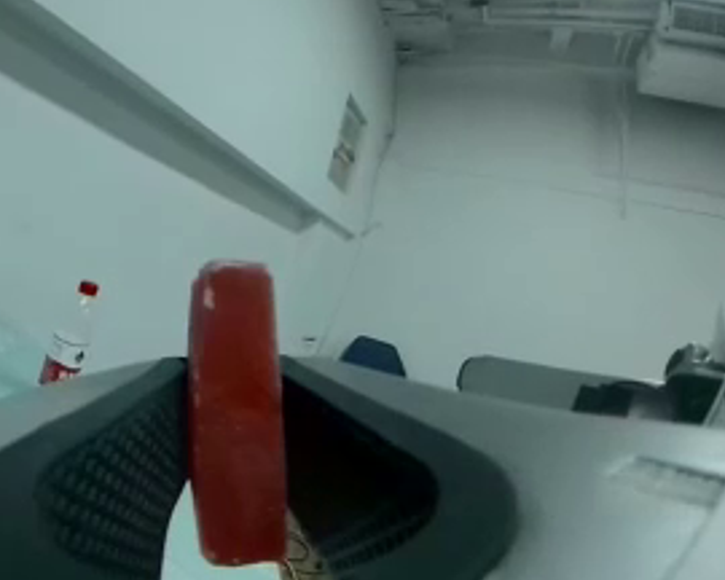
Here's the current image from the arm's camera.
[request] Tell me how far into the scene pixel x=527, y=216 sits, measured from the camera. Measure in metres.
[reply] Roughly 2.90 meters
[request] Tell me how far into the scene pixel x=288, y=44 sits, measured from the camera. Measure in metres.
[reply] Roughly 1.53 meters
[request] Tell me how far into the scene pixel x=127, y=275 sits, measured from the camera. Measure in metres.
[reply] Roughly 1.28 meters
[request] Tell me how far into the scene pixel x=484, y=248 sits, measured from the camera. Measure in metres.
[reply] Roughly 2.94 meters
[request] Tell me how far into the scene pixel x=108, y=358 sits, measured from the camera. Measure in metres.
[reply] Roughly 1.33 meters
